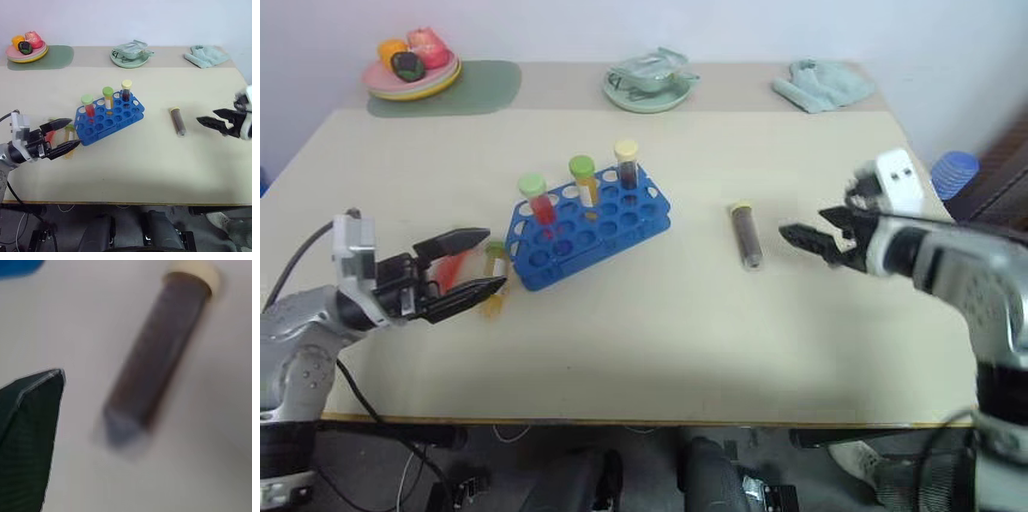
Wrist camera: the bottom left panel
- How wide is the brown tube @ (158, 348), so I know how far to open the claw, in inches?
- 1.1 in.
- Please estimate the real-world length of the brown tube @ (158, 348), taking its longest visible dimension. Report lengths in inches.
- 4.7 in.
